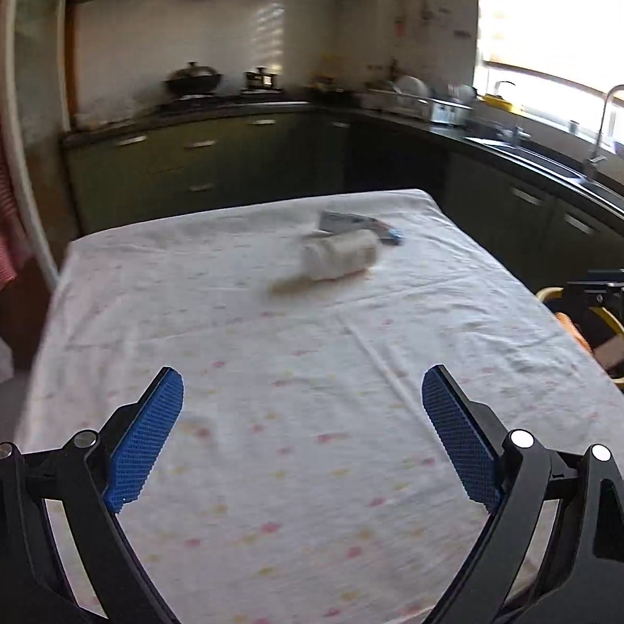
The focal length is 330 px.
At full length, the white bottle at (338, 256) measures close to 90 mm.
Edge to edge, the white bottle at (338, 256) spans 44 mm.
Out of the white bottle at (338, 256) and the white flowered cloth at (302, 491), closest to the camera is the white flowered cloth.
